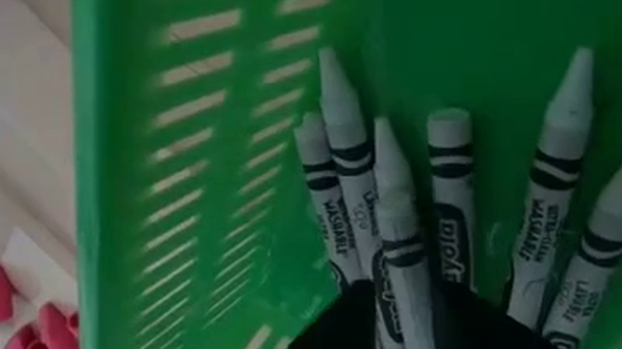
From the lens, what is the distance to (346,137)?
114mm

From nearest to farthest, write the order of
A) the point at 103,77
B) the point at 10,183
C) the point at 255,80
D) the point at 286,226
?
the point at 103,77 < the point at 255,80 < the point at 286,226 < the point at 10,183

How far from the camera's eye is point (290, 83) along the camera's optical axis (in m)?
0.110

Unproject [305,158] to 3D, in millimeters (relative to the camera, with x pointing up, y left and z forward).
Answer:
(3, 1, 122)

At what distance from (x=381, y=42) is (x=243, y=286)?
0.073 m

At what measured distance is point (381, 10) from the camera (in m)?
0.107

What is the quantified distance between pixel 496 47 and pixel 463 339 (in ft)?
0.178

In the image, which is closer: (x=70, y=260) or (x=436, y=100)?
(x=436, y=100)

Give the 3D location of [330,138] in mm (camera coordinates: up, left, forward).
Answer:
(8, -4, 118)

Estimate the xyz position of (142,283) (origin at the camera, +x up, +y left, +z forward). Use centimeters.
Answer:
(-2.1, 3.2, 10.4)

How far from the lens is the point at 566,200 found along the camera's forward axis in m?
0.100

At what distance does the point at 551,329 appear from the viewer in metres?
0.113

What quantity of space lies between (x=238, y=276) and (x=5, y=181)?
0.117 meters

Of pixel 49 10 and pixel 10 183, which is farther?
pixel 10 183

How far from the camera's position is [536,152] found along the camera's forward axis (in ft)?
0.327

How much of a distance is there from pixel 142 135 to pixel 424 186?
6.0 cm

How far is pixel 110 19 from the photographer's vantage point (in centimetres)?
6.9

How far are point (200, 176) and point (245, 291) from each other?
55 millimetres

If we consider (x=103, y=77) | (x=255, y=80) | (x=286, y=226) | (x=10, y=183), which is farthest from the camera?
(x=10, y=183)

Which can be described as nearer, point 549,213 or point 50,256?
point 549,213

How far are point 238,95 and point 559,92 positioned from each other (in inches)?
2.26

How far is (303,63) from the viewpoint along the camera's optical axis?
11.0cm

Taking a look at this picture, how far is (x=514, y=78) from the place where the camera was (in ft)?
0.330
